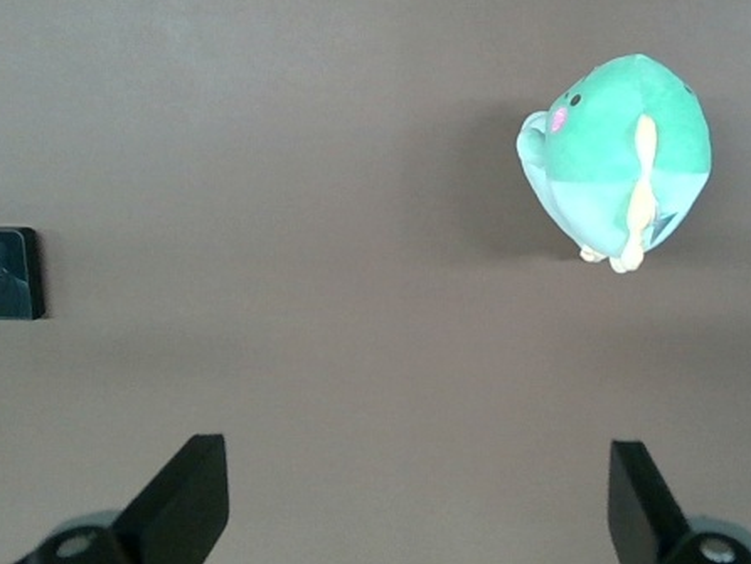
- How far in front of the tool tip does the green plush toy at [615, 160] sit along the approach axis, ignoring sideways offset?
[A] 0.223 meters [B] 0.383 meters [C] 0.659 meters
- [A] 0.223 meters
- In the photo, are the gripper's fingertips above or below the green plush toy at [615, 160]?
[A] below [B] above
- [A] below
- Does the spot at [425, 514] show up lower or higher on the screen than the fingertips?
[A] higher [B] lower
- [B] lower
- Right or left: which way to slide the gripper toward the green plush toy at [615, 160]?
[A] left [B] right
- [B] right
